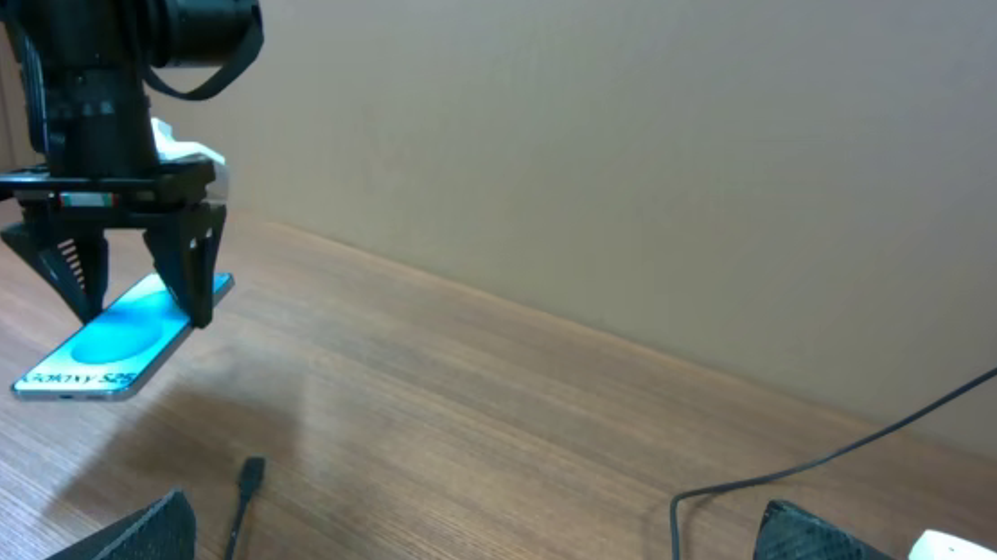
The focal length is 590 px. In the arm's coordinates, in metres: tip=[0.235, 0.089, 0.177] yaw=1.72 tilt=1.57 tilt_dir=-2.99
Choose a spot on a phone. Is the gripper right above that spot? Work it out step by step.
Phone: pixel (108, 359)
Spot straight below the gripper: below the image
Offset right in the image ≈ -0.194 m
Offset up in the image ≈ 0.215 m
Image right, in the arm's axes = (cos(yaw), sin(yaw)) = (cos(1.72), sin(1.72)) = (-0.149, 0.989)
Image up, in the arm's axes = (-sin(yaw), cos(yaw)) = (-0.989, -0.149)
Move = offset right × image right + offset up × image up = -0.194 × (-0.149, 0.989) + 0.215 × (-0.989, -0.149) = (-0.184, -0.224) m
New position = tip + move = (0.235, 0.089) + (-0.184, -0.224) = (0.051, -0.135) m
Distance to move = √((-0.184)² + (-0.224)²) = 0.290 m
Lined up (within 0.02 m)? 0.290 ≥ 0.02, so no
